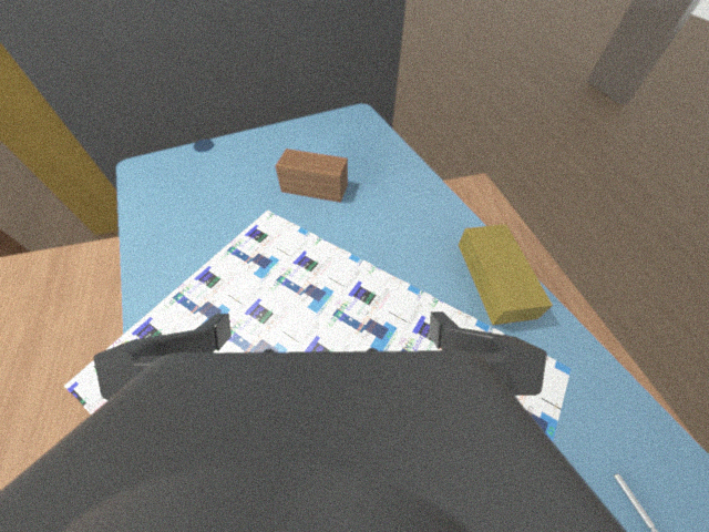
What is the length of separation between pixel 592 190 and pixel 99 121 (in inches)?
80.93

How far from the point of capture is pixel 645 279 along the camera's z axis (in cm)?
133.7

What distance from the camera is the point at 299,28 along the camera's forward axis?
48.1 cm

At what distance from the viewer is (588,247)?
144.0 cm

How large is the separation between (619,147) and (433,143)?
3.690 ft

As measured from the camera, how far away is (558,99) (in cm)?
224.3

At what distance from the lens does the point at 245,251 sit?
11.51 inches

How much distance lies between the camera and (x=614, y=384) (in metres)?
0.223

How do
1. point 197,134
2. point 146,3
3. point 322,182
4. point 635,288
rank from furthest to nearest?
point 635,288 → point 197,134 → point 146,3 → point 322,182

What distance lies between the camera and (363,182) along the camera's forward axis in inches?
13.81

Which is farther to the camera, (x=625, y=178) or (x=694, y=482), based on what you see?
(x=625, y=178)

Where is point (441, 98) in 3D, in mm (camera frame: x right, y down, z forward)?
(624, -1205, 2246)

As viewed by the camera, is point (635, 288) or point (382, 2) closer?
point (382, 2)

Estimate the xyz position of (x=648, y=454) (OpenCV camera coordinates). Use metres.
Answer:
(0.186, 0.119, 0.198)

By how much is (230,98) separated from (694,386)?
1.644m

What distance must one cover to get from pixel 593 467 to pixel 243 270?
0.288 m

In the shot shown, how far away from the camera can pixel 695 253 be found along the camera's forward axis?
4.669ft
